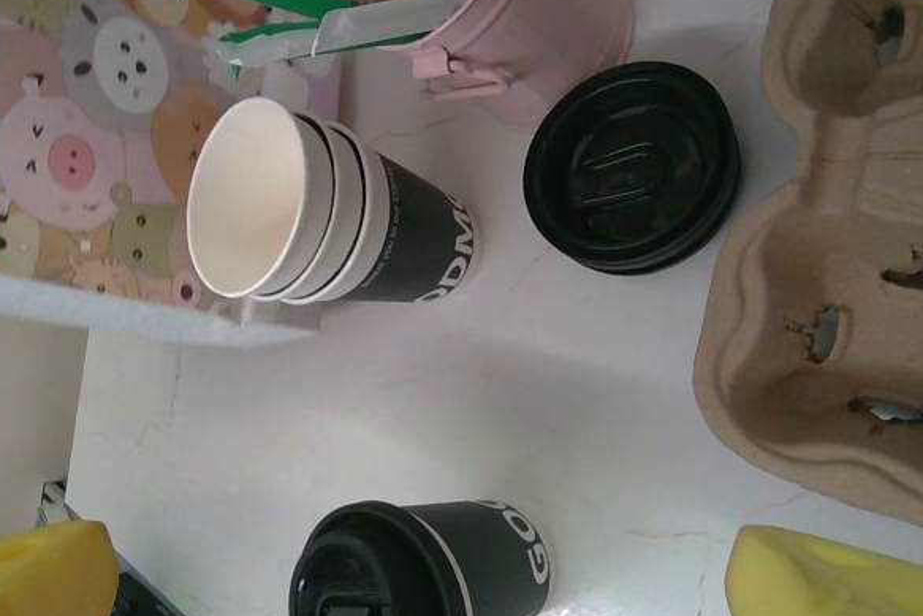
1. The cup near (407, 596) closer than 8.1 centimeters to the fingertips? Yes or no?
no
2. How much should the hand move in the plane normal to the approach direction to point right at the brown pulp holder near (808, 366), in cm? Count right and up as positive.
14.6, -4.4
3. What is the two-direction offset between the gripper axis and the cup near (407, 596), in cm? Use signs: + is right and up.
-0.4, -11.7
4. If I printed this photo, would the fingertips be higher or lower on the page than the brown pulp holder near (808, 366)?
lower
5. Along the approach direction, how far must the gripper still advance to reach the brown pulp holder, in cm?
13.4
